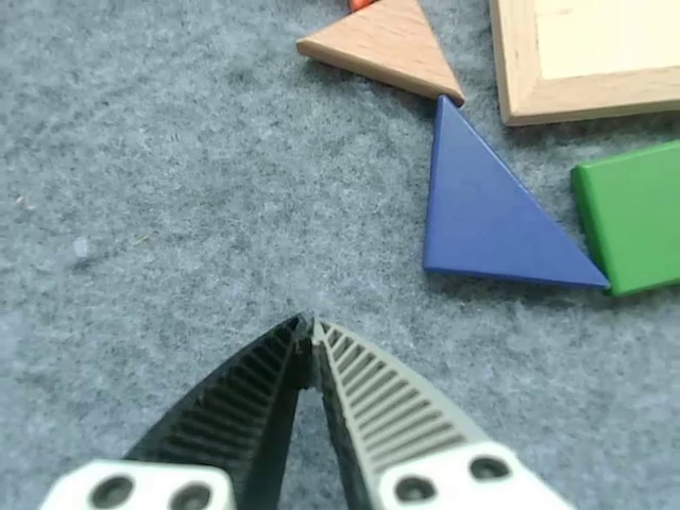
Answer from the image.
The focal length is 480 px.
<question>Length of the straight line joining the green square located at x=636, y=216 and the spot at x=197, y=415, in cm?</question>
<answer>Looks like 11.3 cm.</answer>
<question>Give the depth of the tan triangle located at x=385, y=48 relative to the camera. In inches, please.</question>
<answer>The camera is 5.0 in from the tan triangle located at x=385, y=48.</answer>
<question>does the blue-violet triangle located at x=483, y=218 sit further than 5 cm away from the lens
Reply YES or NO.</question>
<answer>YES</answer>
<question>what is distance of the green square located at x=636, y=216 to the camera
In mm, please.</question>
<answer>It's about 120 mm away.</answer>
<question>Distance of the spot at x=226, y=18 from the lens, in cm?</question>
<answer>Roughly 14.0 cm.</answer>
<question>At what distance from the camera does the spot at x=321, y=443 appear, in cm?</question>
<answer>It's 13.1 cm away.</answer>
